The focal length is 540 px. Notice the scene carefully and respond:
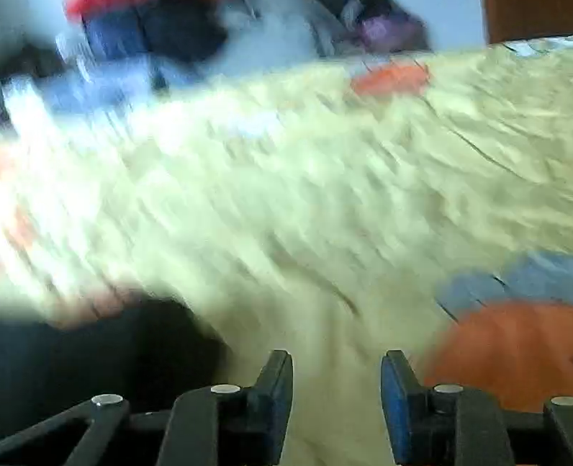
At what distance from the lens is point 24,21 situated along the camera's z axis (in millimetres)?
2573

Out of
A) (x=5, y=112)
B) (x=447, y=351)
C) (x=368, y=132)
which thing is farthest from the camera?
(x=5, y=112)

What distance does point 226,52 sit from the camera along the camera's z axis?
6.130 feet

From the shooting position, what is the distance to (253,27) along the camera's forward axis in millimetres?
1866

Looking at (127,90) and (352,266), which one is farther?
(127,90)

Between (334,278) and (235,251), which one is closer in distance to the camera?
(334,278)

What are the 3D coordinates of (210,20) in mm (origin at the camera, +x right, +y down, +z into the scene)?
(-287, -767, 1839)

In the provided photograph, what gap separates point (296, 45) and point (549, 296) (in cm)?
172.7

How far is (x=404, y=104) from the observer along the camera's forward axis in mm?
462

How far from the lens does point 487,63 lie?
513mm

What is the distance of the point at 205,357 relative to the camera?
0.233 metres

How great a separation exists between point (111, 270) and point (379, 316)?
0.644ft

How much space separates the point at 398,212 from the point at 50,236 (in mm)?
293

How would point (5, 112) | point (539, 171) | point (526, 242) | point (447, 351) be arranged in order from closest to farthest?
point (447, 351) < point (526, 242) < point (539, 171) < point (5, 112)

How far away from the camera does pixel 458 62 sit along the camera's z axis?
54.4 centimetres

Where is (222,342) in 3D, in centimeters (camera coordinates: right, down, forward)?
(-3.0, 5.1, 24.7)

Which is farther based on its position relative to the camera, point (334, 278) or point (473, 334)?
point (334, 278)

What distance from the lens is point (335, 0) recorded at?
6.613 feet

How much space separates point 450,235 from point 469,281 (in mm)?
44

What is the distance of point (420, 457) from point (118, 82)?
112.1cm

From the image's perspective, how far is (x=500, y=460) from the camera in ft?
0.220

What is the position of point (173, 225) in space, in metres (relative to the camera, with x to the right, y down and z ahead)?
(-0.082, -0.006, 0.382)

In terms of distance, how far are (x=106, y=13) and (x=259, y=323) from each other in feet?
6.031
